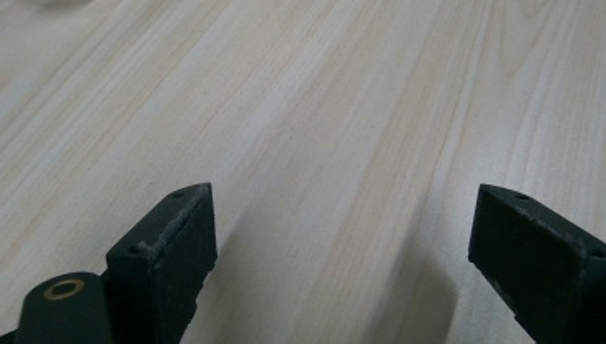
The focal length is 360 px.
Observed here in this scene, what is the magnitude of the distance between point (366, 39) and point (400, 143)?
52 mm

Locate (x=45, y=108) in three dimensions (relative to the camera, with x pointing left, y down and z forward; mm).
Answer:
(93, -23, 132)

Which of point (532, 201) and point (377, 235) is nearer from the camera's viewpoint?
point (532, 201)

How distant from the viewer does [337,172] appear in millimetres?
125

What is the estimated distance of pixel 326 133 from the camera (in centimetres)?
13.2

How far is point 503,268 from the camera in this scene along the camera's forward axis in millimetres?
81

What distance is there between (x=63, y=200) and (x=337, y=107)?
99 millimetres

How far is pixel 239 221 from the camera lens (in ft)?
0.382

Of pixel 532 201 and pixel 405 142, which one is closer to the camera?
pixel 532 201

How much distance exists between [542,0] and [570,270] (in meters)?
0.158

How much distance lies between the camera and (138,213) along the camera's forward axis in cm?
11.6

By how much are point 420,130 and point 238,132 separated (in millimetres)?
67

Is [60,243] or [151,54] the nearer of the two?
[60,243]

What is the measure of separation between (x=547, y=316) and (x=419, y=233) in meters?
0.050

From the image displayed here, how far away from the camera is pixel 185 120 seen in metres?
0.132

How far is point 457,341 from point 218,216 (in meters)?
0.082

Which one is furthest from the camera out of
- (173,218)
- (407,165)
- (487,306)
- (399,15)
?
(399,15)

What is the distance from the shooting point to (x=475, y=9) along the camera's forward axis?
164 mm

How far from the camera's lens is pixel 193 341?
10.1cm

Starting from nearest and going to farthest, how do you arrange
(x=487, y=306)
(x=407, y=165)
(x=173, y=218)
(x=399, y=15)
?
(x=173, y=218), (x=487, y=306), (x=407, y=165), (x=399, y=15)

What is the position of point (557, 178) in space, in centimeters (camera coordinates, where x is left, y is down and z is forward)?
(-9.2, 0.2, 12.7)

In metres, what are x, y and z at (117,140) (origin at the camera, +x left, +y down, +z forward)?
(0.065, -0.011, 0.128)

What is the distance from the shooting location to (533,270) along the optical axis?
72mm
